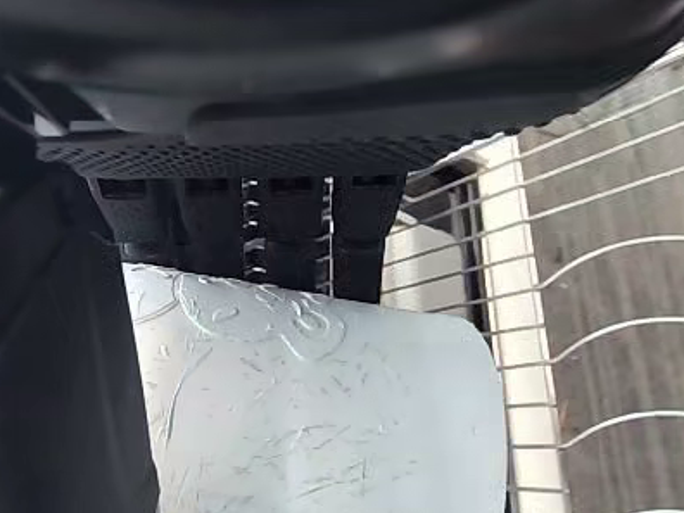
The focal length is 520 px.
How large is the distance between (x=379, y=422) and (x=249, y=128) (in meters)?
0.063

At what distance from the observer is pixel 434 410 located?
0.349 feet

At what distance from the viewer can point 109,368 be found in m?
0.065

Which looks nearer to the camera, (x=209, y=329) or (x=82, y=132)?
(x=82, y=132)

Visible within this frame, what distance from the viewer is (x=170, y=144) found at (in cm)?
7.3

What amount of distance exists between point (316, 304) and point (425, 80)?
2.15 inches

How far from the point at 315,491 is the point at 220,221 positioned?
0.179 feet

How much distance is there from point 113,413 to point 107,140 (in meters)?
0.037

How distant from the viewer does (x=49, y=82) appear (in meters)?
0.052

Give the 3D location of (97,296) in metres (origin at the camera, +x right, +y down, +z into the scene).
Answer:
(-0.030, 0.005, 0.062)

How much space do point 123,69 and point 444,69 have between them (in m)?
0.037

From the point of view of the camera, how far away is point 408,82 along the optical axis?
0.064m

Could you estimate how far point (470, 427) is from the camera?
0.352ft

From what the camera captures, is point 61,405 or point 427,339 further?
point 427,339

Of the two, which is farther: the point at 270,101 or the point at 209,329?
the point at 209,329

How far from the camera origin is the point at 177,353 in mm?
94

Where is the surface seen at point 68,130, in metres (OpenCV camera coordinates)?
(-0.036, -0.016, 0.063)

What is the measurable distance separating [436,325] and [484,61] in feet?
0.203

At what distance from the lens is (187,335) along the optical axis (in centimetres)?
9.6

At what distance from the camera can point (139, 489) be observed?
73 mm

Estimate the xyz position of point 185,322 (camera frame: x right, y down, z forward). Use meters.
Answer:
(-0.030, 0.012, 0.097)
